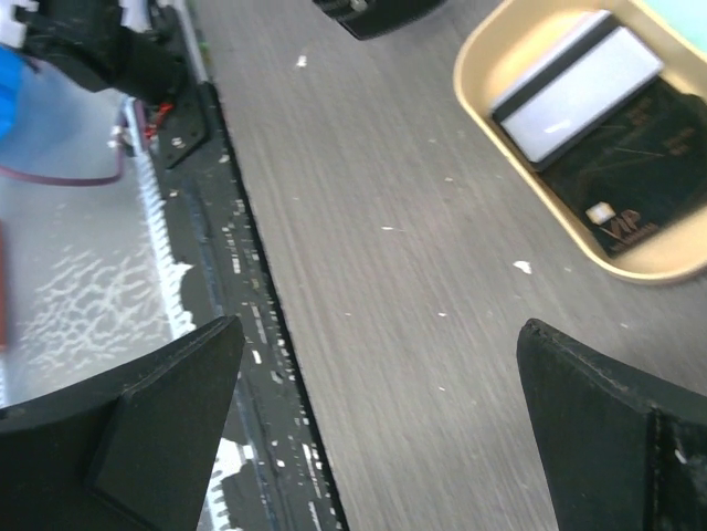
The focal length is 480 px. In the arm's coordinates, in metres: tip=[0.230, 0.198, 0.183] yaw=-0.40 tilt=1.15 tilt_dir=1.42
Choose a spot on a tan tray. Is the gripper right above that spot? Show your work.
Tan tray: at (513, 38)
Going straight down, the gripper lands at: (511, 351)
Error right in the picture ≈ 0.019 m
Error up in the picture ≈ 0.200 m
Picture right, in the arm's axes = (cos(yaw), sin(yaw)) = (cos(-0.40), sin(-0.40)) = (0.921, -0.389)
Picture up, in the arm's axes = (-sin(yaw), cos(yaw)) = (0.389, 0.921)
Move = error right × picture right + error up × picture up = 0.019 × (0.921, -0.389) + 0.200 × (0.389, 0.921) = (0.095, 0.177) m
Goal = tip + move = (0.230, 0.198) + (0.095, 0.177) = (0.325, 0.375) m
Length of the move = √(0.095² + 0.177²) = 0.201 m
Lined up (within 0.02 m)? 0.201 ≥ 0.02, so no
